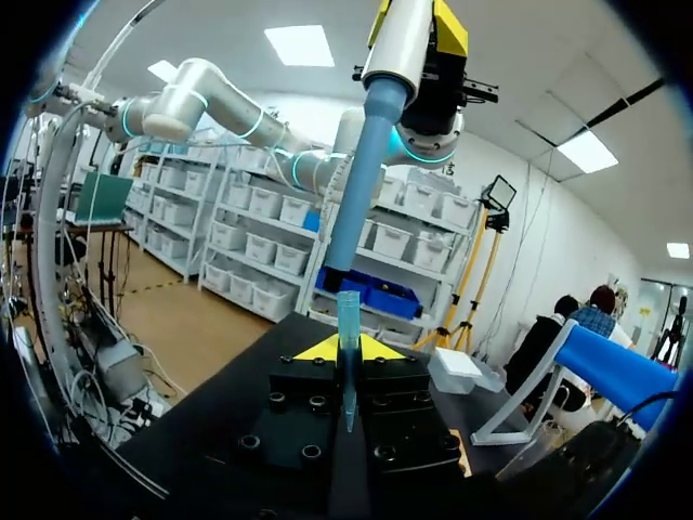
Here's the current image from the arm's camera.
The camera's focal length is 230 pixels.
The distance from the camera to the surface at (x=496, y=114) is 1.60 meters.
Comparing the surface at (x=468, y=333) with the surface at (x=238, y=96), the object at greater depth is the surface at (x=468, y=333).
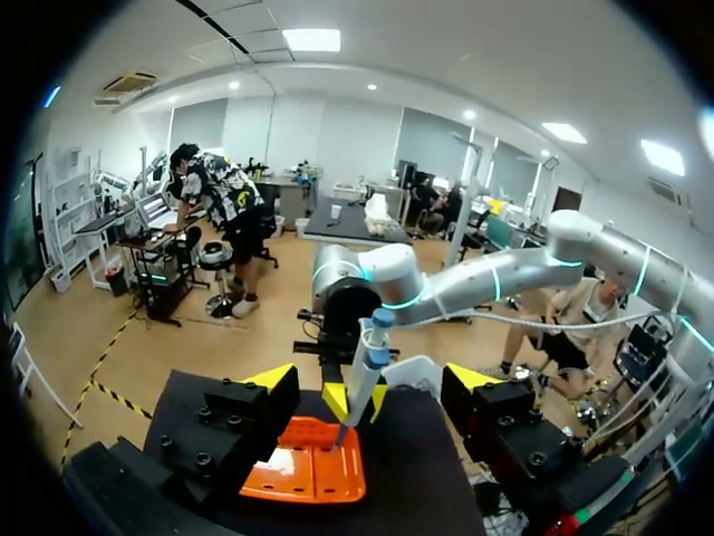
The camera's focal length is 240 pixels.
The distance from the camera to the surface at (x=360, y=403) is 0.21 meters.
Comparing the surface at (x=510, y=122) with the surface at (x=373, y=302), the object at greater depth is the surface at (x=510, y=122).
